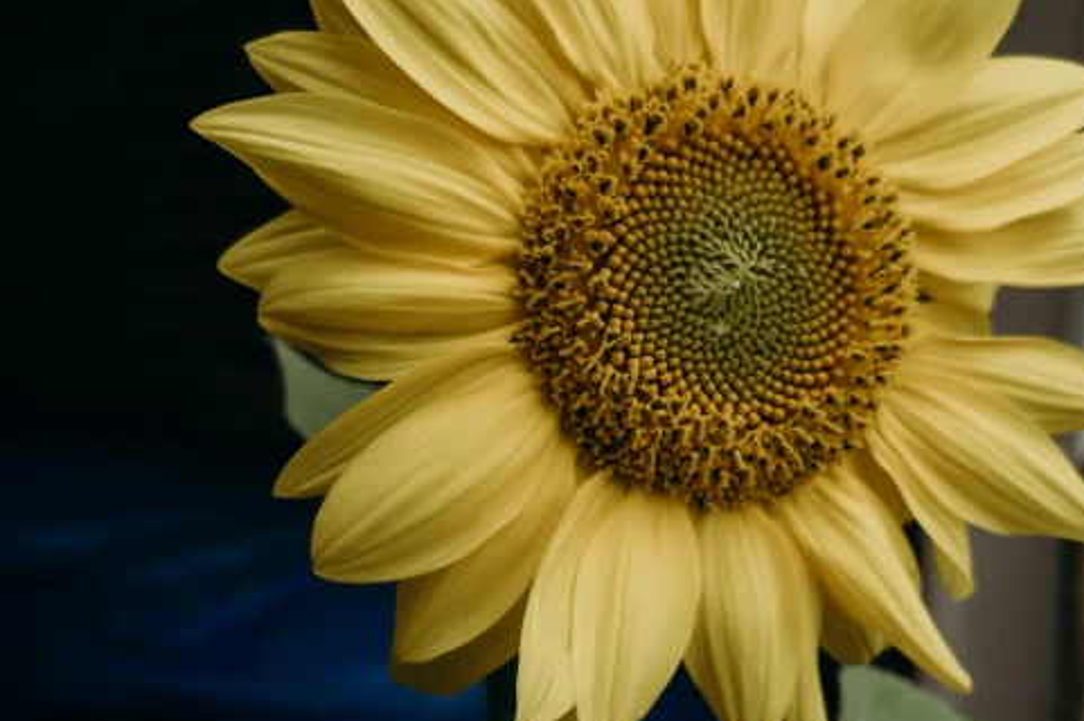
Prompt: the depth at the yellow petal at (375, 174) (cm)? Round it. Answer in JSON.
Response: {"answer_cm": 33}

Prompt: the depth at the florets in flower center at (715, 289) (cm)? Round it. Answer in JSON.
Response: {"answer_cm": 37}

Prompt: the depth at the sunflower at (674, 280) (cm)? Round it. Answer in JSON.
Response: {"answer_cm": 37}

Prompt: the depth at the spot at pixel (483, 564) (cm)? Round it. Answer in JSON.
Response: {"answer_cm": 35}

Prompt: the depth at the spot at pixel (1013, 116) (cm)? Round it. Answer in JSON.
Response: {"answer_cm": 37}

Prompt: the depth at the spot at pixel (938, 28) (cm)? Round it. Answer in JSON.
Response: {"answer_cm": 36}

